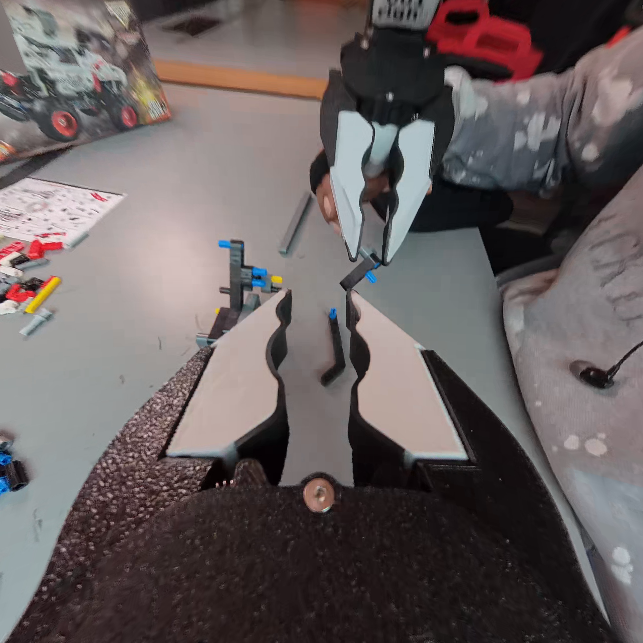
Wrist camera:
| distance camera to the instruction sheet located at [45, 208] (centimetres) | 31.3 |
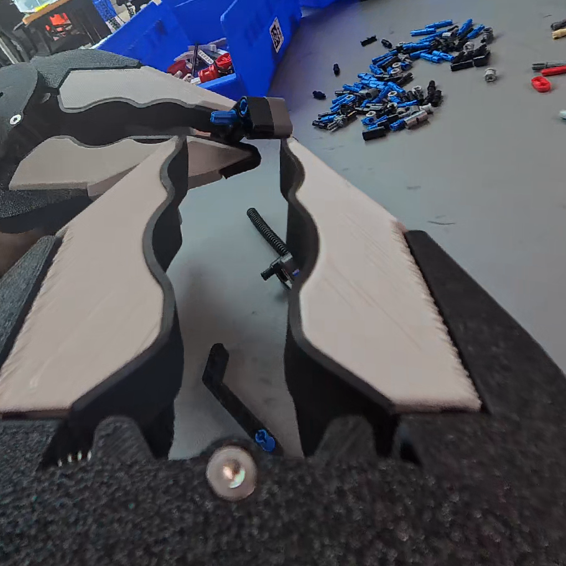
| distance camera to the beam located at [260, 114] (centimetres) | 13.8 |
